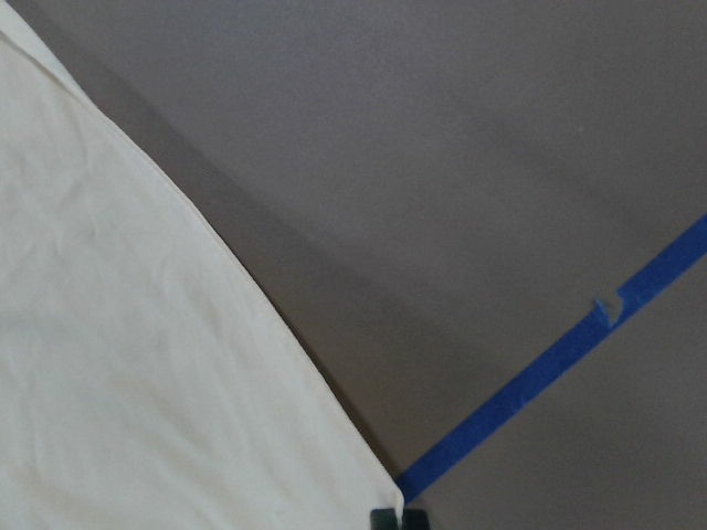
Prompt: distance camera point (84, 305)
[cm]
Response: 23.7 centimeters

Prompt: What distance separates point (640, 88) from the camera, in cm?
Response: 18.5 centimeters

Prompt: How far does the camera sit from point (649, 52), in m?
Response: 0.184 meters

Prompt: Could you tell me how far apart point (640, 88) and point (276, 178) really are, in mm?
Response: 143 millimeters

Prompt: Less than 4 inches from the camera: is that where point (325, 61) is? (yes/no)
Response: no

